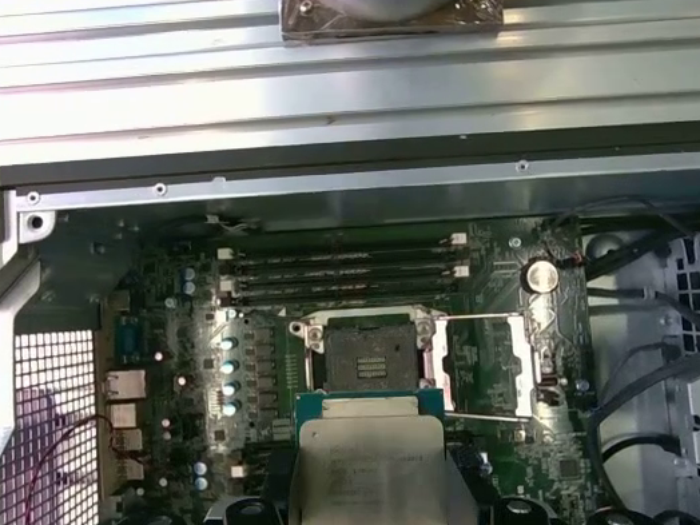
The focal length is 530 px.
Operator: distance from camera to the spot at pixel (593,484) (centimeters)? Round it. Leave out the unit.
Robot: 34
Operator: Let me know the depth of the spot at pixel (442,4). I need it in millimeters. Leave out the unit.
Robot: 369
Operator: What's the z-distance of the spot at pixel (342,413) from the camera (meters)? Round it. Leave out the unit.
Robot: 0.16
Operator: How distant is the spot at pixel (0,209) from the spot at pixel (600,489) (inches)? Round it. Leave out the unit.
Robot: 14
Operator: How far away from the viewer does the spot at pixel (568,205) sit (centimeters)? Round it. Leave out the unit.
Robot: 32
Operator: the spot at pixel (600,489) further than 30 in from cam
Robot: no
